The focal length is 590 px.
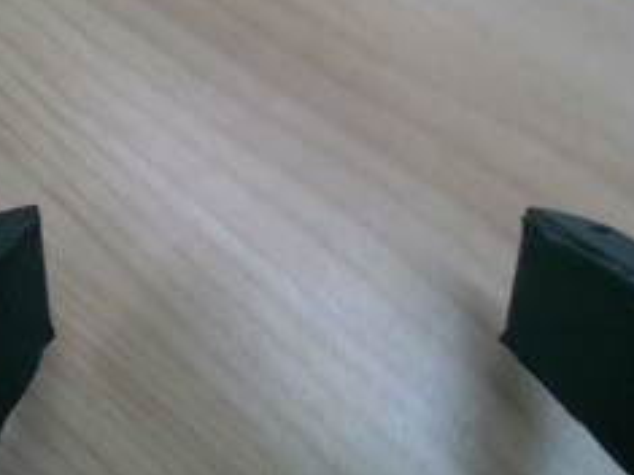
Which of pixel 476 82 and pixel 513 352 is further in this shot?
pixel 476 82

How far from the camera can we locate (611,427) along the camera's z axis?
81mm

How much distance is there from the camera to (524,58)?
0.480 ft

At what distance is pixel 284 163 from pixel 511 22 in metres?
0.069

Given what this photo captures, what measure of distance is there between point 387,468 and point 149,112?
3.59 inches

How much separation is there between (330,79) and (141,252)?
0.201 feet

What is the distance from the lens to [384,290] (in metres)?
0.120

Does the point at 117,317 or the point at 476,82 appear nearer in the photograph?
the point at 117,317

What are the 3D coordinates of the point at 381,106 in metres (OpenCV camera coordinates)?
(0.015, -0.030, 0.139)

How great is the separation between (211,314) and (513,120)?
0.263 ft

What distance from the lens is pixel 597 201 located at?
0.131 meters

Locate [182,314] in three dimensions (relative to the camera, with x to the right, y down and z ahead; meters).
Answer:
(-0.027, 0.015, 0.115)

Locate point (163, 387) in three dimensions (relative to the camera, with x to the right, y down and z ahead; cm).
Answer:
(-2.9, 2.8, 10.9)

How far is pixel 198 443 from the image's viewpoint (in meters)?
0.105

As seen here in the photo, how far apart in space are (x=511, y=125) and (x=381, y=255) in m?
0.044

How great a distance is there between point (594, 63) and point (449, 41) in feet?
0.109

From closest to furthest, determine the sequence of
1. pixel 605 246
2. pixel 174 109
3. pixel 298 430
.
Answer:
pixel 605 246 < pixel 298 430 < pixel 174 109

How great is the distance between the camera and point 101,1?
0.150 metres

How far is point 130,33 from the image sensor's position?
0.146 metres

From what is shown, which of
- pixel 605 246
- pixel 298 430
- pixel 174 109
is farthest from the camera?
pixel 174 109

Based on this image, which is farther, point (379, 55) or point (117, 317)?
point (379, 55)

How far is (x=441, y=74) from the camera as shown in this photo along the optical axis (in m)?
0.143

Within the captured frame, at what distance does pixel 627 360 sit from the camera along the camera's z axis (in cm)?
7.7
